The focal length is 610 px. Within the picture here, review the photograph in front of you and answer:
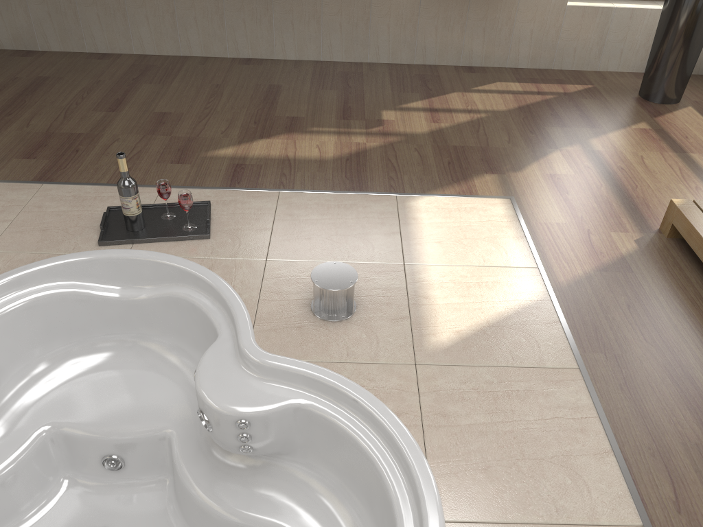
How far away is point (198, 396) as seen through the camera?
5.87 feet

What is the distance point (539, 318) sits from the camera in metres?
2.00

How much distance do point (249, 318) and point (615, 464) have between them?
1.11 metres

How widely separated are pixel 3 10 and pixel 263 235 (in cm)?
275

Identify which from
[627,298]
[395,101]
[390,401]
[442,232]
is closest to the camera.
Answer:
[390,401]

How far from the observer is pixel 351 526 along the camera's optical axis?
1775mm

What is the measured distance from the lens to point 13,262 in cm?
214

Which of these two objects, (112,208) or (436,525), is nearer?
(436,525)

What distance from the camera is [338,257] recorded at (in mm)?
2228

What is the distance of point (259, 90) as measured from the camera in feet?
11.5

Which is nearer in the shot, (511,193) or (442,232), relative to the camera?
(442,232)

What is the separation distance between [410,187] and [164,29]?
7.19ft

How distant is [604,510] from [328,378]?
77cm

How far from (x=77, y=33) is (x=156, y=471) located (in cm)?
297

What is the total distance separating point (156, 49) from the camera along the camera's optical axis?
12.9ft

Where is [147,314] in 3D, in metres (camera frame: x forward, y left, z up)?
(2.25, 0.75, -0.19)

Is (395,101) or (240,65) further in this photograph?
(240,65)

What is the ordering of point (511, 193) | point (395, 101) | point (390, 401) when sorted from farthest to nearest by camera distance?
point (395, 101) → point (511, 193) → point (390, 401)

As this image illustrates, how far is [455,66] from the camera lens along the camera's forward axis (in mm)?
3970

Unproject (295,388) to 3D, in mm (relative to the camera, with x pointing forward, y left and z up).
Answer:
(1777, 163, -366)

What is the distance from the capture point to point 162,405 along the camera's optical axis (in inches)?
84.6

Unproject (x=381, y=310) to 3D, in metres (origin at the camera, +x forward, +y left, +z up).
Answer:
(2.00, -0.10, -0.15)

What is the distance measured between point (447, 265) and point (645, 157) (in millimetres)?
1440
